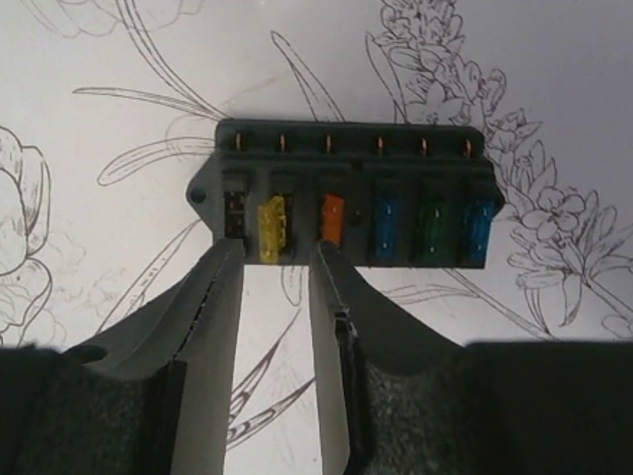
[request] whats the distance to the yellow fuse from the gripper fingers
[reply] 2.8 cm.
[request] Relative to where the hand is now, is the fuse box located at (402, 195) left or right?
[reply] Right.
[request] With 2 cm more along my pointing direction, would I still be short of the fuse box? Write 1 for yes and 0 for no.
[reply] 1
